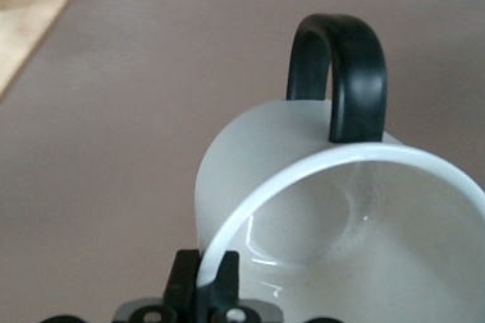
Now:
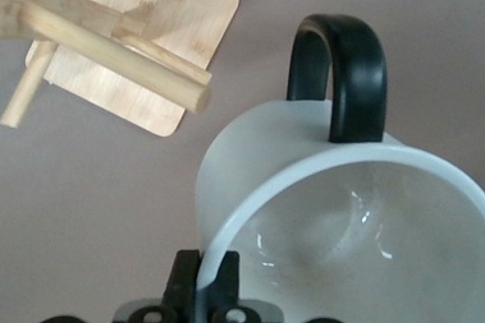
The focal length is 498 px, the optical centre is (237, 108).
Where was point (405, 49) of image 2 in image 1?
[226, 72]
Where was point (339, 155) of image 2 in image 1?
moved
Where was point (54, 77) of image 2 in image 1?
out of view
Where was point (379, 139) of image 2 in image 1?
on the gripper
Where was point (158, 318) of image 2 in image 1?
on the gripper
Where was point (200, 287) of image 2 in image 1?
on the gripper
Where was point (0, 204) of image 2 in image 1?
out of view
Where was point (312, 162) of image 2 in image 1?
moved
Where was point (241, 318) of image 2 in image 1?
on the gripper
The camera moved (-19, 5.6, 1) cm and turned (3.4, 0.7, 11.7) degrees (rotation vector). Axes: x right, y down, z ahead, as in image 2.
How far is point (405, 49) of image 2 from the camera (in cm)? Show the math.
In image 1: (226, 72)
Lens distortion: small
Corrected for the turn = (226, 72) rotated by (-3.4, -0.7, -11.7) degrees = (216, 105)
Parallax in x = 216 - 405 = -189 px
Pixels from centre = 216 - 237 = -21 px
Depth = (focal length * move right - pixels from centre * move ahead) / parallax = (498 * (-19) - (-21) * 1) / (-189) = (-9462 - (-21)) / (-189) = -9441 / (-189) = 50.0 cm
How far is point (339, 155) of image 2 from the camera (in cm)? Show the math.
In image 1: it moved, so can't triangulate
Depth ≈ 13.8 cm
